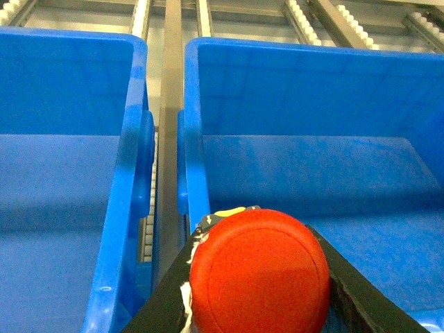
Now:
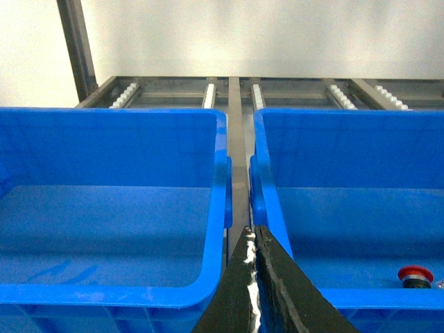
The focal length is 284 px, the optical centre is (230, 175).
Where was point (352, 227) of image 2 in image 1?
[297, 184]
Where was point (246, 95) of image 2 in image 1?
[189, 6]
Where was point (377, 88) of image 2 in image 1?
[339, 8]
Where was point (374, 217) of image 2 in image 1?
[321, 171]
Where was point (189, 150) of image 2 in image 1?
[101, 91]
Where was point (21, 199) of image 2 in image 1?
out of view
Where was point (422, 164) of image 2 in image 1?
[377, 112]
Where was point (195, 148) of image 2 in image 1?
[110, 88]
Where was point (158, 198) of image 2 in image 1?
[69, 151]
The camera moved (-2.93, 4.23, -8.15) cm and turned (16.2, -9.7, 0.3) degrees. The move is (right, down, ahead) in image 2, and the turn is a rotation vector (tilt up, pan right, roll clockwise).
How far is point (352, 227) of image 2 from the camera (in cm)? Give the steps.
Same point in image 1: (297, 184)
Lens distortion: small
With the camera's turn undone = (297, 184) rotated by (-16.2, 9.7, -0.3) degrees = (356, 270)
Shift in y = 270 - 227 = 43 px
Pixels from centre = 270 - 175 = 95 px
Depth = (focal length × move down - pixels from centre × move ahead) / shift = (284 × 4.23 - 95 × (-8.15)) / 43 = (1201.32 - (-774.25)) / 43 = 1975.57 / 43 = 45.9 cm
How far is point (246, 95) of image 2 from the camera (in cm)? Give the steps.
Same point in image 1: (189, 6)
Lens distortion: small
With the camera's turn undone = (189, 6) rotated by (-16.2, 9.7, -0.3) degrees = (239, 102)
Shift in x = 239 - 246 = -7 px, too small to triangulate
Estimated depth ≈ 100.2 cm
